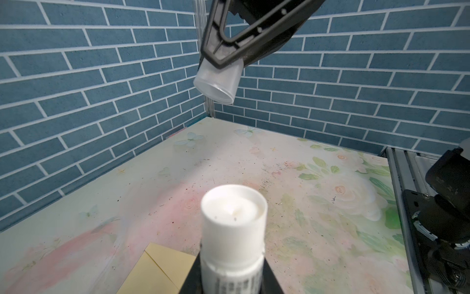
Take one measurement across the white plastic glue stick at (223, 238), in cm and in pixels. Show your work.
True size ≈ 2.1 cm
Opposite edges: (201, 238), (263, 240)
Apparent size = √((263 - 201)² + (240 - 238)²) = 62 px
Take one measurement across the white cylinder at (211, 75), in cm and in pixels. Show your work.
True size ≈ 2.6 cm
Opposite edges: (197, 71), (238, 83)
Apparent size = √((238 - 197)² + (83 - 71)²) = 43 px
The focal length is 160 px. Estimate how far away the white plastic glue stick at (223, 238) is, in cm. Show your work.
Depth = focal length · true size / apparent size = 160 · 2.1 / 62 = 5.4 cm
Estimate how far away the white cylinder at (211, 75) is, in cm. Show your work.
Depth = focal length · true size / apparent size = 160 · 2.6 / 43 = 9.7 cm
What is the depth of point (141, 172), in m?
0.498
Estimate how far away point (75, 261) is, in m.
0.305
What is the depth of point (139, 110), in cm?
57.0
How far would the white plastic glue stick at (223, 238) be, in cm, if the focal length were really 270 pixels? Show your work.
Depth = focal length · true size / apparent size = 270 · 2.1 / 62 = 9.1 cm
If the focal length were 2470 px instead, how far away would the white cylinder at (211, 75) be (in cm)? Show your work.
Depth = focal length · true size / apparent size = 2470 · 2.6 / 43 = 149.3 cm
